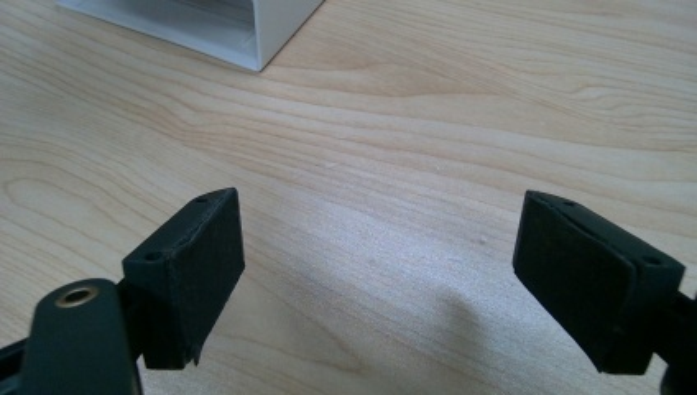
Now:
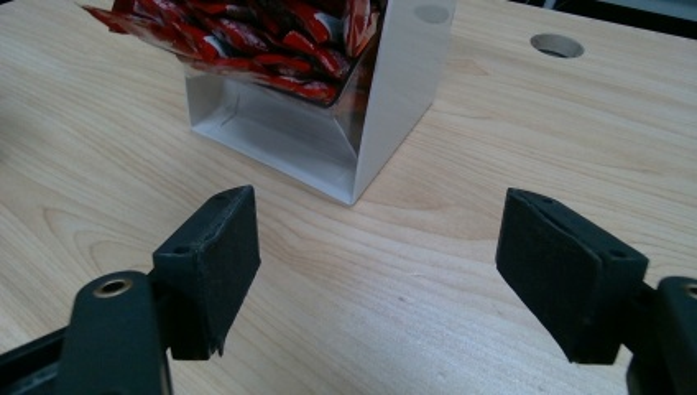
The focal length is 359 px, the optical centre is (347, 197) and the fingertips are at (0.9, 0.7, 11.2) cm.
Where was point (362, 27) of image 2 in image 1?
out of view
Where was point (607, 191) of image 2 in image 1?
[562, 37]
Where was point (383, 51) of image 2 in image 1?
out of view
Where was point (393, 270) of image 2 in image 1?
[310, 135]
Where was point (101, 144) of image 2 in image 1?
out of view
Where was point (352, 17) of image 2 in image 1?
out of view
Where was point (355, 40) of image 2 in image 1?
out of view
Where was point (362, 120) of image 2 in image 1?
out of view
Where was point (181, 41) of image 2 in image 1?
out of view
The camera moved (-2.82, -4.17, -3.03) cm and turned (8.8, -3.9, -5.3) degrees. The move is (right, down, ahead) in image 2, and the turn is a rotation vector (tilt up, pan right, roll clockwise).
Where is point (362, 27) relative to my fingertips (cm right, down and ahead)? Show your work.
In image 1: out of view, so can't triangulate
Depth ≈ 14.1 cm
Right of the camera = (x - centre x) * depth / focal length = (362 - 347) * 14.1 / 359 = 0.6 cm
Down from the camera = (y - centre y) * depth / focal length = (27 - 197) * 14.1 / 359 = -6.7 cm
From the fingertips = (right, down, depth) - fingertips = (0.6, -6.7, 14.1) - (0.9, 0.7, 11.2) = (-0.3, -7.4, 2.9) cm
Between the fingers? no
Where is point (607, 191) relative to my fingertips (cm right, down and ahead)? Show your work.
In image 1: (562, 37)
Lens distortion: small
With the camera's turn undone = (562, 37) rotated by (-8.8, 3.9, 5.3) degrees = (596, 115)
Disparity in y = 115 - 191 = -76 px
Pixels from centre = 115 - 197 = -82 px
Depth = (focal length * move down - pixels from centre * move ahead) / disparity = (359 * (-4.17) - (-82) * (-3.03)) / (-76) = (-1497.03 - 248.46) / (-76) = -1745.49 / (-76) = 23.0 cm
Right of the camera = (x - centre x) * depth / focal length = (607 - 347) * 23.0 / 359 = 16.7 cm
Down from the camera = (y - centre y) * depth / focal length = (191 - 197) * 23.0 / 359 = -0.4 cm
From the fingertips = (right, down, depth) - fingertips = (16.7, -0.4, 23.0) - (0.9, 0.7, 11.2) = (15.8, -1.1, 11.8) cm
Between the fingers? no
